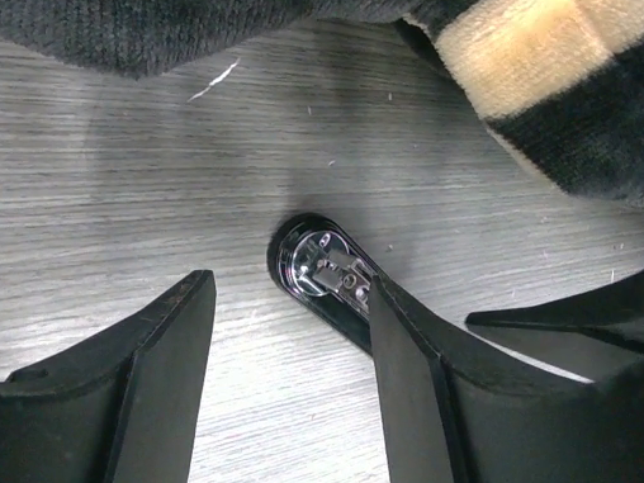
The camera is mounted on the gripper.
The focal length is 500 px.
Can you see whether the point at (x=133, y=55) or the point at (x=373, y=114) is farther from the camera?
point at (x=373, y=114)
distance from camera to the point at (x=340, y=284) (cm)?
19.5
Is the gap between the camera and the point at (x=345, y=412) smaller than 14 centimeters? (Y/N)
N
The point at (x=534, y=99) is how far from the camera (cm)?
14.1
